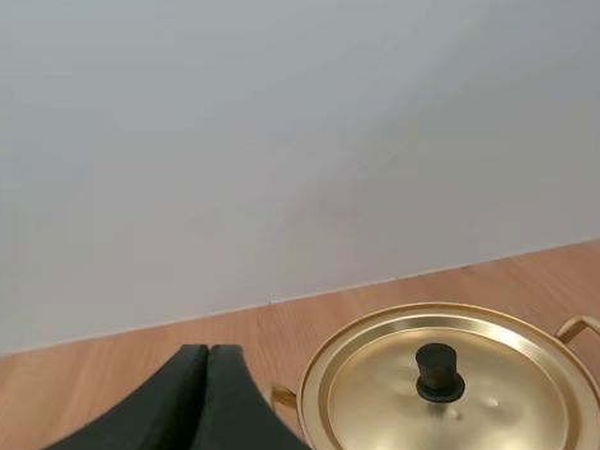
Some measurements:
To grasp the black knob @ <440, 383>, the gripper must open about 2.0 cm.
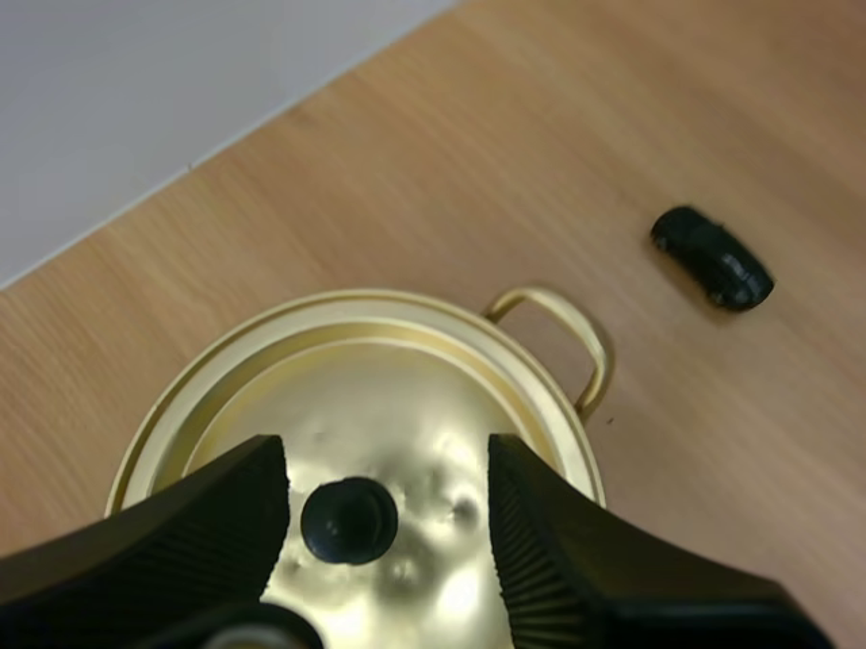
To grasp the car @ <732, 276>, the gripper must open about 2.9 cm.
